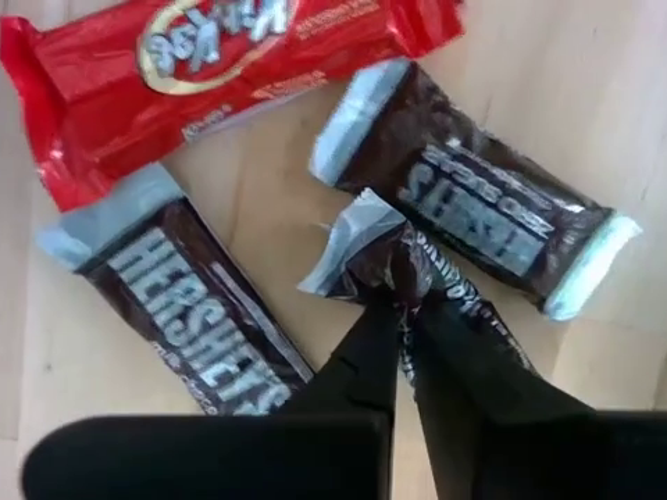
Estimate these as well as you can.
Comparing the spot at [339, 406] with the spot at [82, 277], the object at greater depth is the spot at [82, 277].
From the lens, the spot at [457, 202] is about 9.7 centimeters away.
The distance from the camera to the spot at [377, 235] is 10.0 centimeters.
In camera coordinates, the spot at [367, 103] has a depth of 9.6 centimeters.
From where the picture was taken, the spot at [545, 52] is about 9.9 centimeters away.
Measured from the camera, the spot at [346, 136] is 9.8 centimeters away.
